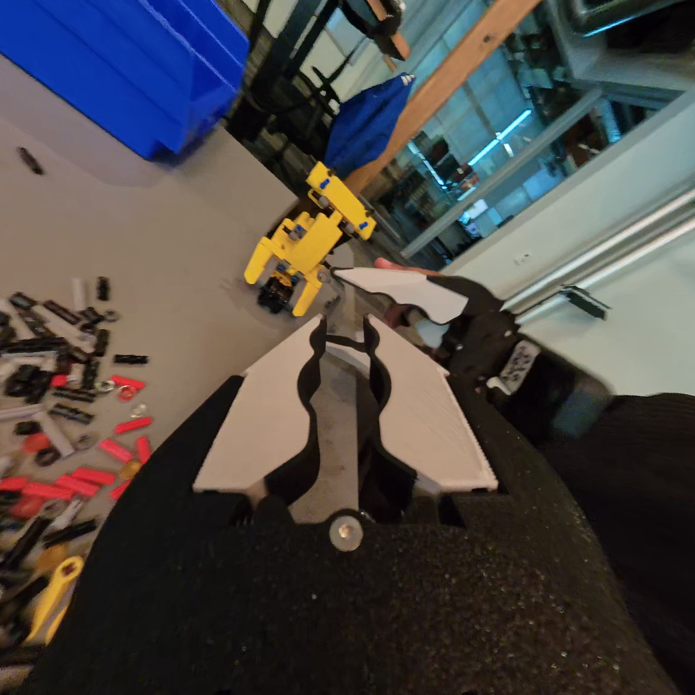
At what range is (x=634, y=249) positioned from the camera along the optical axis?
7.356 ft

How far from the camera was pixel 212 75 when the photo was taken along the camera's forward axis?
1.191 ft

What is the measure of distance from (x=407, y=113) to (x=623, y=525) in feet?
9.05

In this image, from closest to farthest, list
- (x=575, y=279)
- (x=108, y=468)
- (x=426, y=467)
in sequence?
(x=426, y=467) < (x=108, y=468) < (x=575, y=279)

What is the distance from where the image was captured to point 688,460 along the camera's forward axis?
0.23 metres

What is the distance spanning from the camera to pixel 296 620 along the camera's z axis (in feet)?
0.14

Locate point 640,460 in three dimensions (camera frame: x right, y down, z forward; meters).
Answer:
(0.256, 0.099, 0.255)

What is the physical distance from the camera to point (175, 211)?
0.26 meters

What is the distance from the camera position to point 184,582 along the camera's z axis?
0.150 ft

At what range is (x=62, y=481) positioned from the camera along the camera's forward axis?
0.13m

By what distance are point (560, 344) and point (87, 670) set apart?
303.1 cm

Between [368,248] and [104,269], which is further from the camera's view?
[368,248]

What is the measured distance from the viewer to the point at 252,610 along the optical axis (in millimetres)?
43

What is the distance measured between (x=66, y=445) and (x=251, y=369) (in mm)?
108

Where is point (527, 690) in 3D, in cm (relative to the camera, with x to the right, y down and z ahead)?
(2.3, 4.3, 3.7)

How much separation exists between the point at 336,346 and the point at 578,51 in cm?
468.7

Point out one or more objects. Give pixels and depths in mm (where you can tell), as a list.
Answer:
- grey table (169, 233): 246 mm
- light grey beam (341, 290)
- yellow brick-built model (306, 245): 259 mm
- blue bin (124, 72): 219 mm

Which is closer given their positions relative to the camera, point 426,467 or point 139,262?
point 426,467
